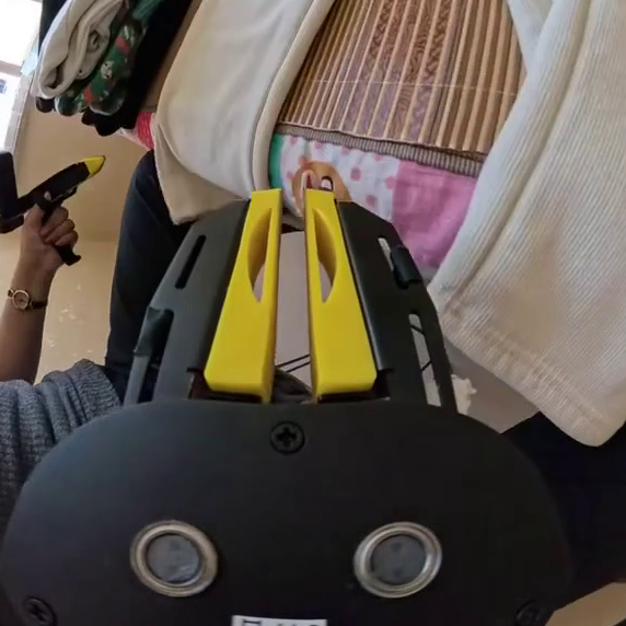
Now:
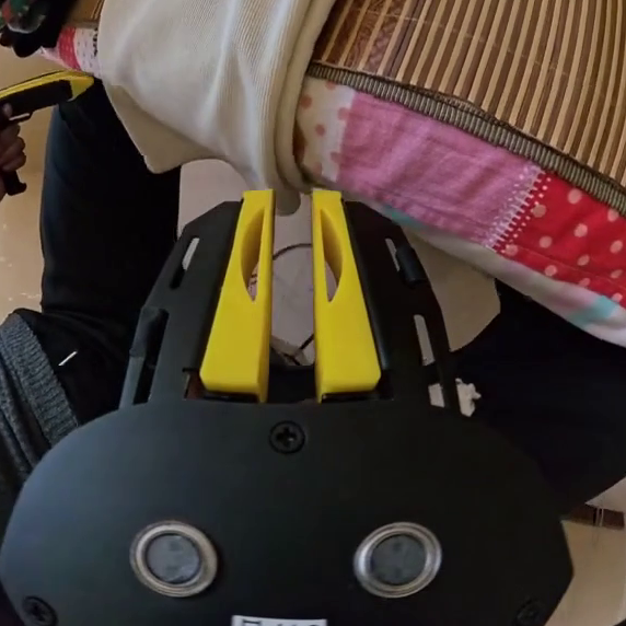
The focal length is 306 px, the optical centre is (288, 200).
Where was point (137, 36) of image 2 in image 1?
[205, 121]
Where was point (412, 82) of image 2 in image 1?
[450, 146]
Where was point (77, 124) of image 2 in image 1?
[153, 199]
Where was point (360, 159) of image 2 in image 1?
[410, 225]
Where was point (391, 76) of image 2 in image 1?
[430, 142]
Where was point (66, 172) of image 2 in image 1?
[140, 241]
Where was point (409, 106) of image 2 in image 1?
[450, 169]
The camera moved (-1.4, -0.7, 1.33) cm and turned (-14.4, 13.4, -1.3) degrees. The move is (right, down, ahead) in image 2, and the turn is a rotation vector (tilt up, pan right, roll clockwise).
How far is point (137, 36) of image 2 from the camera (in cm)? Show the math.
Match in image 1: (205, 121)
Lens distortion: too large to triangulate
Estimated depth ~ 30.4 cm
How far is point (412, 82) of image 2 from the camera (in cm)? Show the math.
Match in image 1: (450, 146)
Lens distortion: too large to triangulate
Estimated depth ~ 17.5 cm
